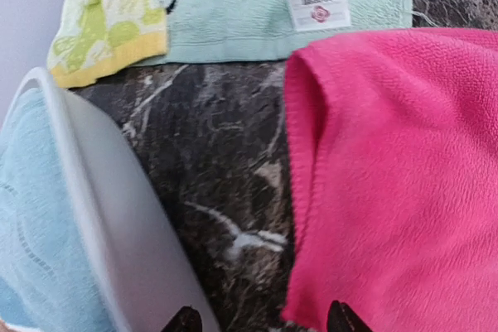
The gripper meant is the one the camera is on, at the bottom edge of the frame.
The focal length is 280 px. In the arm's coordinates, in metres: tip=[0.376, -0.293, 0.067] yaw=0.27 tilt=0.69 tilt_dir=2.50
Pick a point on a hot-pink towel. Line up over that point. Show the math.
Hot-pink towel: pixel (414, 184)
Where the gripper would land: (299, 289)
Gap right in the image ≈ 0.053 m
Gap up in the image ≈ 0.048 m
Image right, in the arm's axes = (cos(yaw), sin(yaw)) = (cos(0.27), sin(0.27)) = (0.964, 0.267)
Image up, in the arm's axes = (-sin(yaw), cos(yaw)) = (-0.267, 0.964)
Move = gap right × image right + gap up × image up = 0.053 × (0.964, 0.267) + 0.048 × (-0.267, 0.964) = (0.038, 0.060) m
Goal = tip + move = (0.376, -0.293) + (0.038, 0.060) = (0.414, -0.233) m
Length of the move = √(0.038² + 0.060²) = 0.071 m
Lined up before moving (within 0.02 m)? 0.071 ≥ 0.02, so no
